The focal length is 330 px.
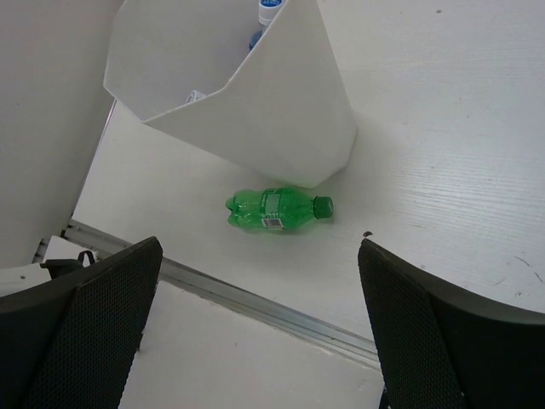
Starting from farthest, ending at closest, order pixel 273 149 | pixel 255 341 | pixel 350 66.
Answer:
pixel 350 66 > pixel 255 341 > pixel 273 149

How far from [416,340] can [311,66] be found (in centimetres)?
27.0

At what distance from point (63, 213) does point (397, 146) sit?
824mm

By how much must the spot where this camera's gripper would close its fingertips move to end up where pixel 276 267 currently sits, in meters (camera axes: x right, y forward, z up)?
(0.012, 0.358, -0.071)

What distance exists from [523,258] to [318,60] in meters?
0.309

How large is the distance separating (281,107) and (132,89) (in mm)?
164

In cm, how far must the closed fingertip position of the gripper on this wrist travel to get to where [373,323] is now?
5.7

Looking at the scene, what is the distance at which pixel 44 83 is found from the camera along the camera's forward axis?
0.766m

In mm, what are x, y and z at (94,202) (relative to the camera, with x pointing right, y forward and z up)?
(-416, 771, 17)

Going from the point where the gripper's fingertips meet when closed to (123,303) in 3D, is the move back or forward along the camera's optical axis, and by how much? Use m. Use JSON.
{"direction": "back", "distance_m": 0.037}

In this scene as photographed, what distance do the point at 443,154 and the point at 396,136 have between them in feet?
0.222

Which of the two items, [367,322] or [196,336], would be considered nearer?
[367,322]

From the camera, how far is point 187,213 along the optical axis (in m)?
0.622

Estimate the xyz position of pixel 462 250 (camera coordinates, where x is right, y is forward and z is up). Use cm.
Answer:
(22.7, 39.5, -4.9)

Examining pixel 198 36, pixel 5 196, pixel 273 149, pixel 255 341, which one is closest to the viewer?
pixel 273 149

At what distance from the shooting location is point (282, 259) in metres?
0.506

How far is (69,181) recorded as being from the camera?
33.69 inches

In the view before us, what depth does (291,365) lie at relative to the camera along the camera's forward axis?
17.89 inches

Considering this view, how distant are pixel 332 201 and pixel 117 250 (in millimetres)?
469

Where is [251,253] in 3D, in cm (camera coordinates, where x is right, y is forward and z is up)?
(-3.4, 53.4, -7.0)

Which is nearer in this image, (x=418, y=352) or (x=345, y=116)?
(x=418, y=352)

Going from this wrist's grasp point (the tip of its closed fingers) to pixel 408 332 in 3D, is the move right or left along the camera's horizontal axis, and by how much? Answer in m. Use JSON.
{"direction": "right", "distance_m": 0.045}

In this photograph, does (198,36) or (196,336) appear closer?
(198,36)

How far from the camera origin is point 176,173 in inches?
26.05

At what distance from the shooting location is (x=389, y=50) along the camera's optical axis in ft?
1.665

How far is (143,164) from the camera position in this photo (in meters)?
0.718

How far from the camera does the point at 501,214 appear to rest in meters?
0.386
